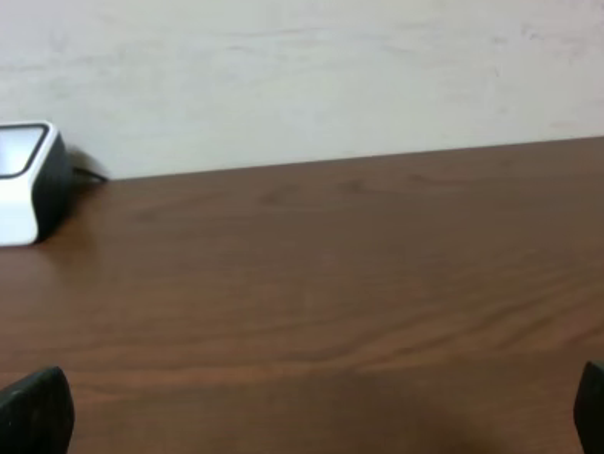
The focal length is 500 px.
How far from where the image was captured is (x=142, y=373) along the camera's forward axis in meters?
0.333

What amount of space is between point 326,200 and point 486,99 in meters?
0.229

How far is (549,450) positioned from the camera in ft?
0.854

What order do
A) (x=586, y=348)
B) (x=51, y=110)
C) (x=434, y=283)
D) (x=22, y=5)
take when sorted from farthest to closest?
(x=51, y=110) > (x=22, y=5) > (x=434, y=283) > (x=586, y=348)

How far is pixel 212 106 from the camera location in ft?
1.831

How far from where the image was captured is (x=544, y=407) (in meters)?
0.284

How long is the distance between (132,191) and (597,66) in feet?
1.799

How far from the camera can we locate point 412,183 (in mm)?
542

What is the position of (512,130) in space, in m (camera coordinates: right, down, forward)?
(0.254, -0.117, 0.592)

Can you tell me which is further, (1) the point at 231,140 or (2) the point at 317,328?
(1) the point at 231,140

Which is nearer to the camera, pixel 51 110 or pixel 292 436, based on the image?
pixel 292 436

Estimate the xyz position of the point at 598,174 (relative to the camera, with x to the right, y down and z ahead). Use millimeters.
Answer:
(323, -57, 530)

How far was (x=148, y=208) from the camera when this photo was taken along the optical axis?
536 mm

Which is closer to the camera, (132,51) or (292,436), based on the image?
(292,436)

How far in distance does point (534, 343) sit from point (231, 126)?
390 millimetres

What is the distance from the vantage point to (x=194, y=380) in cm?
32.3

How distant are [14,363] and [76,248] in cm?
14.6

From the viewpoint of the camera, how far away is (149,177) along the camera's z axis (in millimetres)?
600

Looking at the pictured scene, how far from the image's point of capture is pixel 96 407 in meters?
0.311

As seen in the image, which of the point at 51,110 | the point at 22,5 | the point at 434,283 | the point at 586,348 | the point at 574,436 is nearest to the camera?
the point at 574,436

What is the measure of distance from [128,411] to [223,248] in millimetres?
180

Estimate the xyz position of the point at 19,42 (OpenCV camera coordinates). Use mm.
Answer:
(-287, -188, 513)

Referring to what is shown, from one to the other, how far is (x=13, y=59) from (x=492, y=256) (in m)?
0.511
